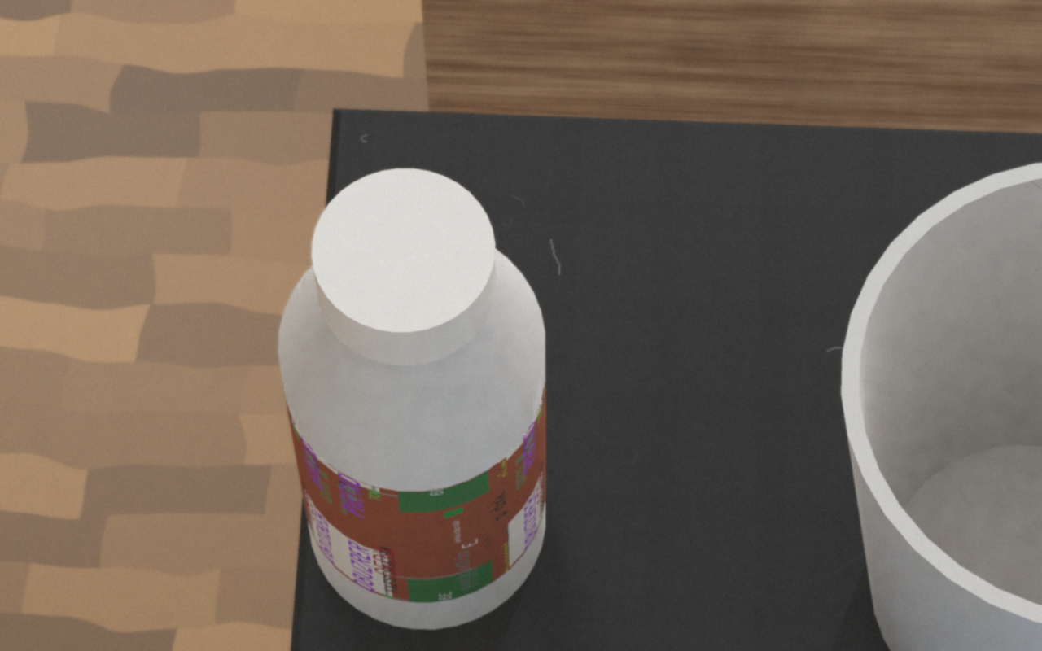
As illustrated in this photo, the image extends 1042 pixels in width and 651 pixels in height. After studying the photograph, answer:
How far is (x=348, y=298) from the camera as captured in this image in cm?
53.0

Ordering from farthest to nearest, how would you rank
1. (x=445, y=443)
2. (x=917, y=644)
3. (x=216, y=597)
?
(x=216, y=597) > (x=917, y=644) > (x=445, y=443)

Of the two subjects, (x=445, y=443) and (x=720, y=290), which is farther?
(x=720, y=290)

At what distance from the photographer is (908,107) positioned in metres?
1.194

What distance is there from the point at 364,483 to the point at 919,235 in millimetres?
105

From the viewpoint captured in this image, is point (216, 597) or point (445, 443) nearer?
point (445, 443)

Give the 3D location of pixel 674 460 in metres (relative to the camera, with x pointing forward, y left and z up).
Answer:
(0.645, -0.030, -0.027)

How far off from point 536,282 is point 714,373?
41 millimetres

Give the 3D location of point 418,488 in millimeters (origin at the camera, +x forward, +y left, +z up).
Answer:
(566, 18, -28)

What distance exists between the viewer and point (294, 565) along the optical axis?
1.514 meters

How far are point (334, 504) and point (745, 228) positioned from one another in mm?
124

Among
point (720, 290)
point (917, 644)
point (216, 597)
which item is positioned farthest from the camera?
point (216, 597)

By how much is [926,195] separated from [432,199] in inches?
6.47

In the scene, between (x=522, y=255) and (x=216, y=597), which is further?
(x=216, y=597)

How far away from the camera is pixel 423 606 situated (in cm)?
61.9

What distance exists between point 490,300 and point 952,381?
0.114 metres

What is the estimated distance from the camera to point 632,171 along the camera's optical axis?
0.672m

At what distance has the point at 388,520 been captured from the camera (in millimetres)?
580

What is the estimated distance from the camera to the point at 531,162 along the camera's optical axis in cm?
67.4

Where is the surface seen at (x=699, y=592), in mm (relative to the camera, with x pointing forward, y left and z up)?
(633, -35, -52)

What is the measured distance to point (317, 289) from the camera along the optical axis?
0.537 meters

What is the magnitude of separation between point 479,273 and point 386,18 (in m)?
1.119

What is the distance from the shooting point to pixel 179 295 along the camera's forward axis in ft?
5.163
